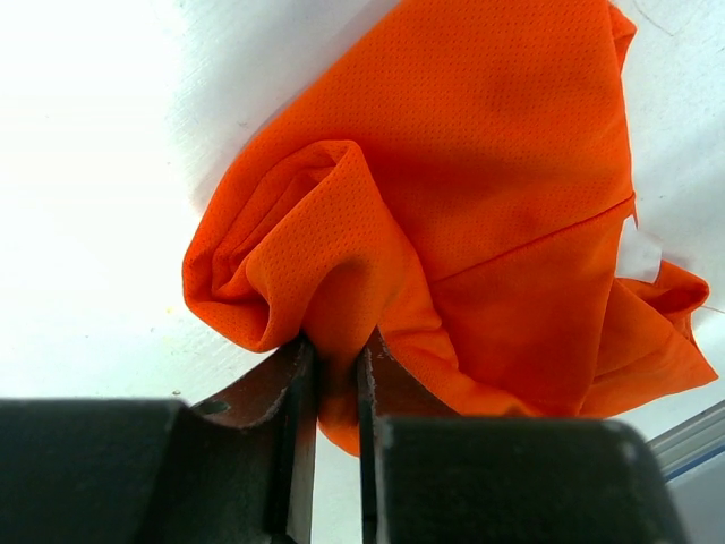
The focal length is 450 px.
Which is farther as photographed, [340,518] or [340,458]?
[340,518]

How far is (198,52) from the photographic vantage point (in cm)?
11.4

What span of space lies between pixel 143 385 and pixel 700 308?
28.2cm

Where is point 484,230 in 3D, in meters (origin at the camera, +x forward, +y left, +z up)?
(0.150, -0.042, 0.015)

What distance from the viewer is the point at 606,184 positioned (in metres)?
0.138

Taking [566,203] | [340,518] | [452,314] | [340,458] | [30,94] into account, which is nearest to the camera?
[30,94]

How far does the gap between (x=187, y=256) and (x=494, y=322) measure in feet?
0.384

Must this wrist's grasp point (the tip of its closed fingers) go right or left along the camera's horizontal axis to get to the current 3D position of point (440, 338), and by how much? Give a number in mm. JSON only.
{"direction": "right", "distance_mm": 36}

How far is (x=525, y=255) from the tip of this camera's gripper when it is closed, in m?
0.067

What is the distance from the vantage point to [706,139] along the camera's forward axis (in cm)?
17.3

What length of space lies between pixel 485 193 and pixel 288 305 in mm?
72

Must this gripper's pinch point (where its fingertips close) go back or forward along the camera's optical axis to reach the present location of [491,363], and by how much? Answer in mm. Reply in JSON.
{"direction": "forward", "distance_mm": 39}

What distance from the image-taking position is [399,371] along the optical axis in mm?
98

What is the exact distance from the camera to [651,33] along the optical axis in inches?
5.58

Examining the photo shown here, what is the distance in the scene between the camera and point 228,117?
12.5cm

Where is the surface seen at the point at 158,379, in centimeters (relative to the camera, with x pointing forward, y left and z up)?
(17.5, 8.1, -4.1)

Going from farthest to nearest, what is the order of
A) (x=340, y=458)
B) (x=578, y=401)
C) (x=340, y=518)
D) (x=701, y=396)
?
1. (x=701, y=396)
2. (x=340, y=518)
3. (x=340, y=458)
4. (x=578, y=401)

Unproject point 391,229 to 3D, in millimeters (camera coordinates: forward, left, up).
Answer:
(132, -9, 13)

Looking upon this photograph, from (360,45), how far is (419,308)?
8.6 cm

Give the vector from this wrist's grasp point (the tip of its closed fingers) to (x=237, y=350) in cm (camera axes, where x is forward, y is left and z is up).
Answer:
(2.8, 4.3, -1.3)

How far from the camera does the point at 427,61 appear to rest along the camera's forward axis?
0.396 ft

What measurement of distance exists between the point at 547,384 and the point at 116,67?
198 millimetres

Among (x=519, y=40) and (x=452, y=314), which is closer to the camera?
(x=519, y=40)

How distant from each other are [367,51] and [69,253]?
108 mm

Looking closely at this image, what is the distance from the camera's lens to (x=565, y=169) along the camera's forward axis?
13.4 cm

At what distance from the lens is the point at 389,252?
128mm

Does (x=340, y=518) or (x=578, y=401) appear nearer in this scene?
(x=578, y=401)
